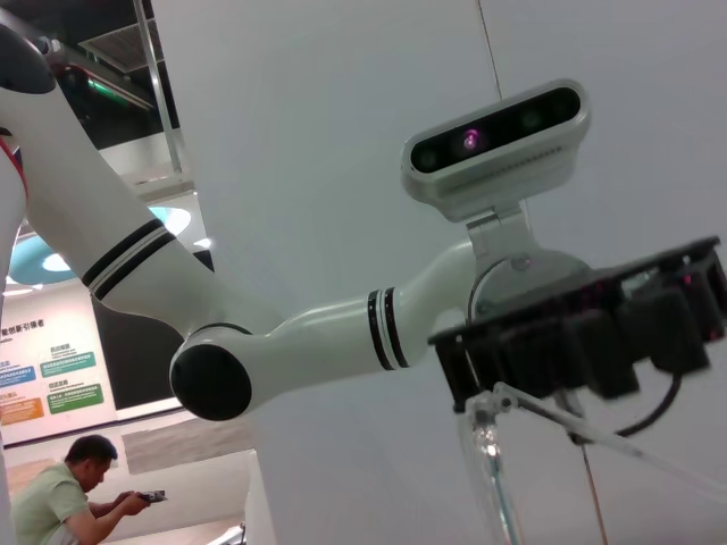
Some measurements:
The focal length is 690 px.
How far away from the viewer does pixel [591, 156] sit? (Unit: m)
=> 0.789 m
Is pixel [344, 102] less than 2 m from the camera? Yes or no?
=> yes
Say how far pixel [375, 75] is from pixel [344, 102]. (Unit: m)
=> 0.049 m
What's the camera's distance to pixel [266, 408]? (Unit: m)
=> 0.849 m
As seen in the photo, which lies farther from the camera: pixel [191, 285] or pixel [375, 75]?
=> pixel [375, 75]
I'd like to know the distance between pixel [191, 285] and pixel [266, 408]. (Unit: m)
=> 0.377 m
